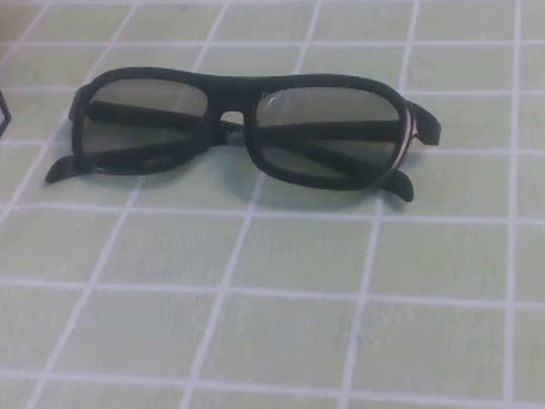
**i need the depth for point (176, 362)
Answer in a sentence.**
The z-distance from the camera to point (176, 362) is 30.2 centimetres.

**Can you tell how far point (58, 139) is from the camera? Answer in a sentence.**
From the viewpoint of this photo, point (58, 139) is 41.1 centimetres away.

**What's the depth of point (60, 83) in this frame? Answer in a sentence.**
Looking through the camera, point (60, 83) is about 44.7 centimetres away.

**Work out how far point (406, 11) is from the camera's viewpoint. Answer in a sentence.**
From the lens, point (406, 11) is about 45.2 centimetres away.

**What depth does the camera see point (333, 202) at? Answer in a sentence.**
The range from the camera to point (333, 202) is 35.1 centimetres.

